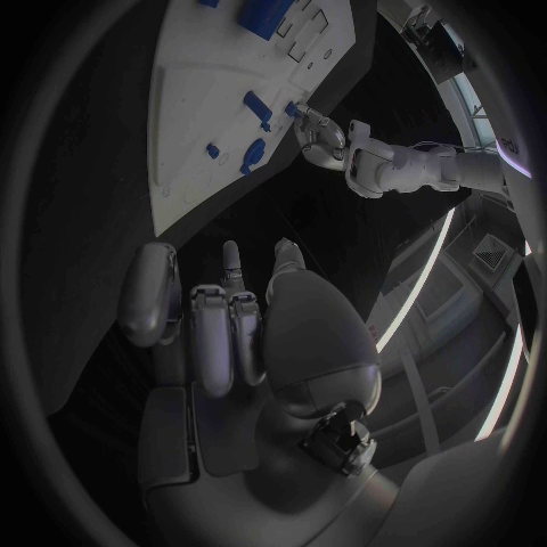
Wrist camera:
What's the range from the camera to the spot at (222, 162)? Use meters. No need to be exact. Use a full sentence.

The camera is separated from the spot at (222, 162) by 0.23 m.

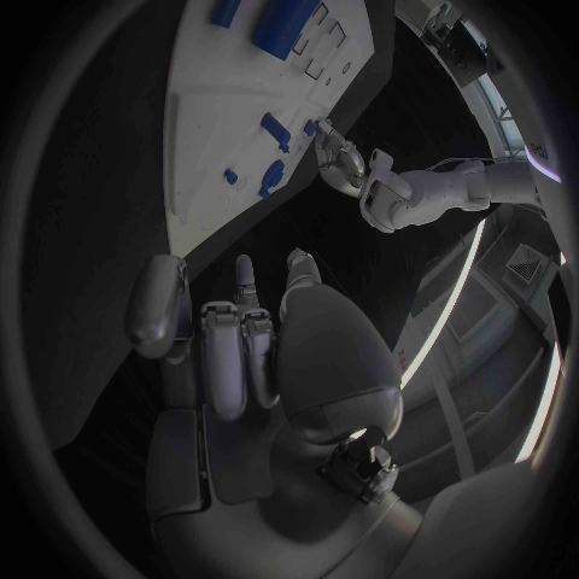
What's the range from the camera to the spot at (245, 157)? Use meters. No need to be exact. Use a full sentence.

The camera is separated from the spot at (245, 157) by 0.19 m.

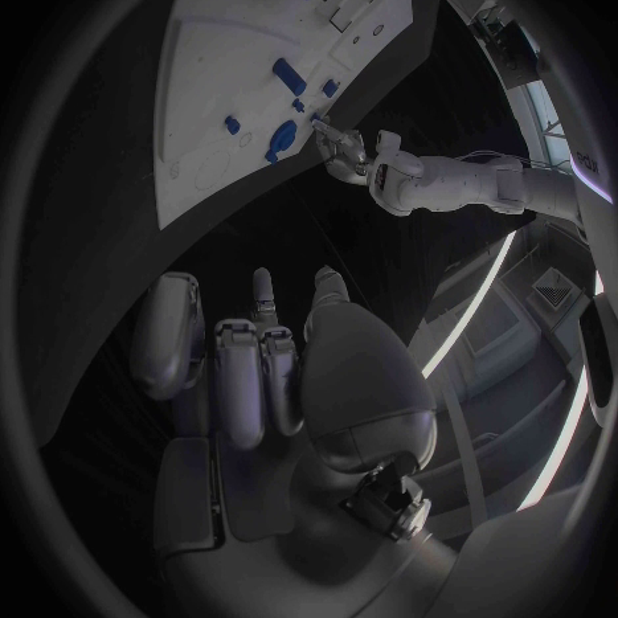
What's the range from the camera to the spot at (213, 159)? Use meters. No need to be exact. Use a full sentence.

The camera is separated from the spot at (213, 159) by 0.18 m.

